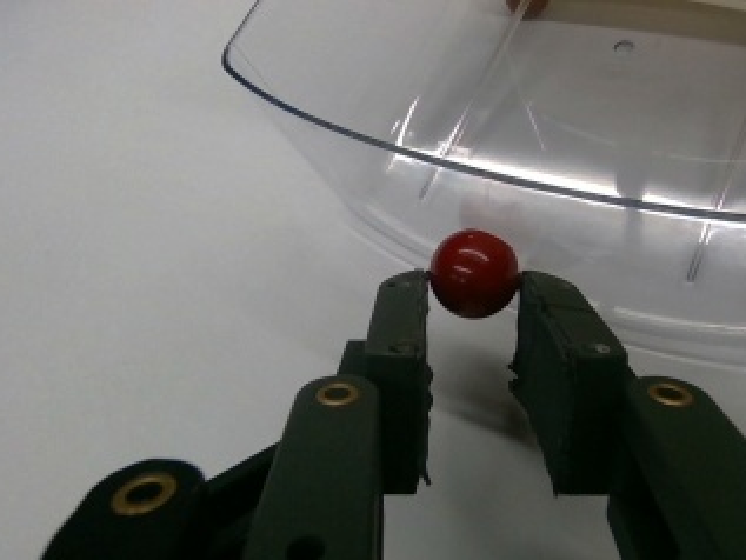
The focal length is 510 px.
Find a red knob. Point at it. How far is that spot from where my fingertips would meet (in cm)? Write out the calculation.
Where the fingertips would meet: at (472, 311), depth: about 11.2 cm
Red knob: at (474, 274), depth: about 9.3 cm
Forward = object depth - fingertip depth = 9.3 - 11.2 = -1.9 cm
Right of the fingertips: about -0.1 cm
Down from the fingertips: about -0.8 cm
Straight-line distance = sqrt(forward^2 + right^2 + down^2) = sqrt((-1.9)^2 + (-0.1)^2 + (-0.8)^2) = 2.1 cm
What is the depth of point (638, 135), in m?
0.152
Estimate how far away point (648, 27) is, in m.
0.176
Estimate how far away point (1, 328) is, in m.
0.162
